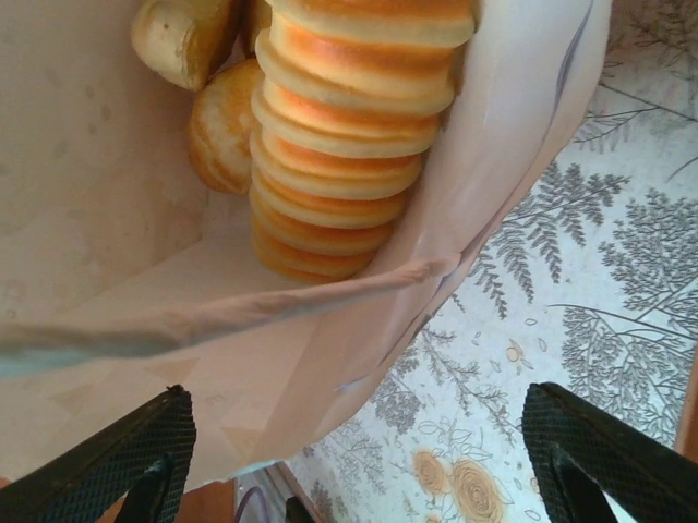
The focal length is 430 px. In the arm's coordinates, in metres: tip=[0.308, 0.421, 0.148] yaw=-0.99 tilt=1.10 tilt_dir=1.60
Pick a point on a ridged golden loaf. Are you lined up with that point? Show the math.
Ridged golden loaf: pixel (349, 131)
Spot straight below the gripper: (656, 347)
Error right in the image: about -0.027 m
Error up in the image: about 0.074 m
Image right, in the arm's axes = (cos(yaw), sin(yaw)) = (cos(-0.99), sin(-0.99)) = (0.549, -0.836)
Image up, in the arm's axes = (-sin(yaw), cos(yaw)) = (0.836, 0.549)
Move = error right * image right + error up * image up = -0.027 * (0.549, -0.836) + 0.074 * (0.836, 0.549) = (0.047, 0.063) m
Target = tip + move = (0.308, 0.421) + (0.047, 0.063) = (0.355, 0.484) m
Distance to move = sqrt(0.047^2 + 0.063^2) = 0.079 m
Lined up (within 0.02 m)? 0.079 >= 0.02, so no
